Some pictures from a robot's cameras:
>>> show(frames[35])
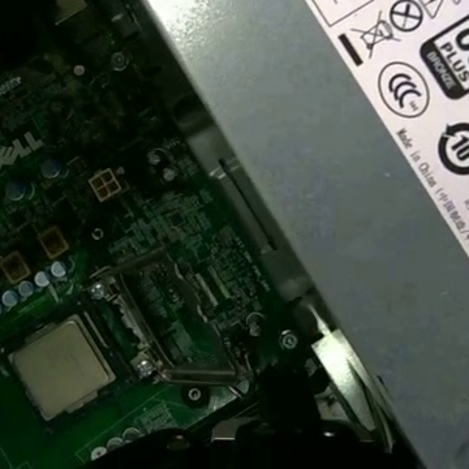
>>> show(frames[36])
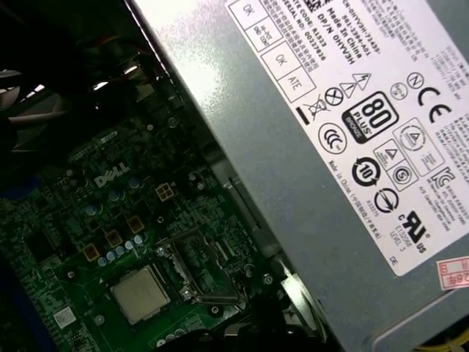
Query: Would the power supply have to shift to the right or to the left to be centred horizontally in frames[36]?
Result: left
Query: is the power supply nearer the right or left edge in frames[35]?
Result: right
